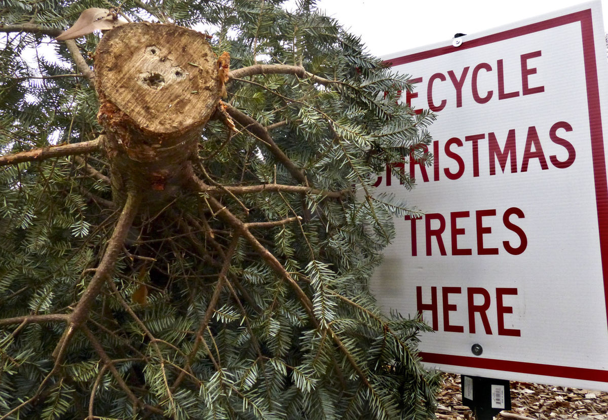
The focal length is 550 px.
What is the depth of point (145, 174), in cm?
55.4
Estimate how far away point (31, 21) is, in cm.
72.0
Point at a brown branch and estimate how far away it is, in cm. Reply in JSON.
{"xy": [99, 274], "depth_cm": 58.1}
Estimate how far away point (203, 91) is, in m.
0.519
